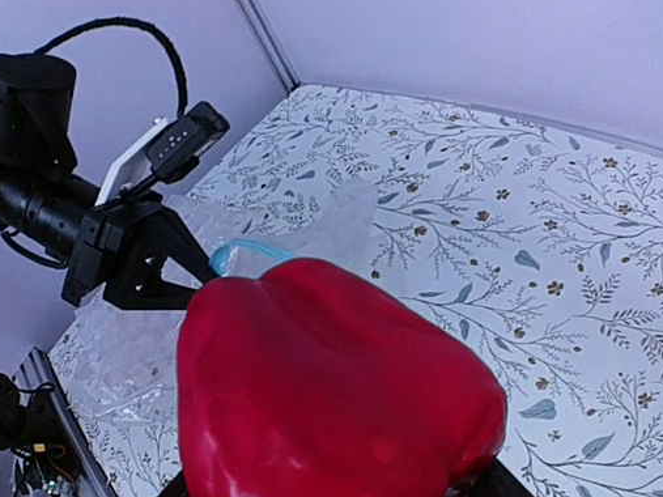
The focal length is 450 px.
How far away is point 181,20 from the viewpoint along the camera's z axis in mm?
692

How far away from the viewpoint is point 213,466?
68 millimetres

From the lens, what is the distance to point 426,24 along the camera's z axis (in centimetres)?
57.1

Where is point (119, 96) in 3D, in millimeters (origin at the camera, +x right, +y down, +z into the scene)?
(-356, -256, 663)

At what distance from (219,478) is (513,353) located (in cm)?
36.9

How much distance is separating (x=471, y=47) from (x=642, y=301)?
398mm

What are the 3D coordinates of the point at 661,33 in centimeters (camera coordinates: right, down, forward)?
(35.3, -23.3, 34.9)

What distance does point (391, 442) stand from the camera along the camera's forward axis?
0.229ft

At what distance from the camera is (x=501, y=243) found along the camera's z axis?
0.457 meters

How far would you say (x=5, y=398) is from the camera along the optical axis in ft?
1.475

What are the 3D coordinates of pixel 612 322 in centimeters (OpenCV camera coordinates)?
(26.1, 6.8, 35.5)

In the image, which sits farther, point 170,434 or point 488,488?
point 170,434

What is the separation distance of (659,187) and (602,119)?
0.427 feet

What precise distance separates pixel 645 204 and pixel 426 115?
345 mm

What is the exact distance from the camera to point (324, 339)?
0.094 m

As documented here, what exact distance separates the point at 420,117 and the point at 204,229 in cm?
35.9

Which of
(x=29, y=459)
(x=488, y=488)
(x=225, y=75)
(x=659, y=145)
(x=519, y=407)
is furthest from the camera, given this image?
(x=225, y=75)

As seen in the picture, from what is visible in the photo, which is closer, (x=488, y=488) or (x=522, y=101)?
(x=488, y=488)

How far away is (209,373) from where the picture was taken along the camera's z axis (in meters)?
0.082

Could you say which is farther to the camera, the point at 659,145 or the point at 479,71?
the point at 479,71

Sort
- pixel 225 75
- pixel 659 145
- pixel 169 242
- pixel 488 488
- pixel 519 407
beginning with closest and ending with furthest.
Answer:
pixel 488 488
pixel 169 242
pixel 519 407
pixel 659 145
pixel 225 75

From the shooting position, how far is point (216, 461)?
6.9 cm

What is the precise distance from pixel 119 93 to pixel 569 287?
712 millimetres
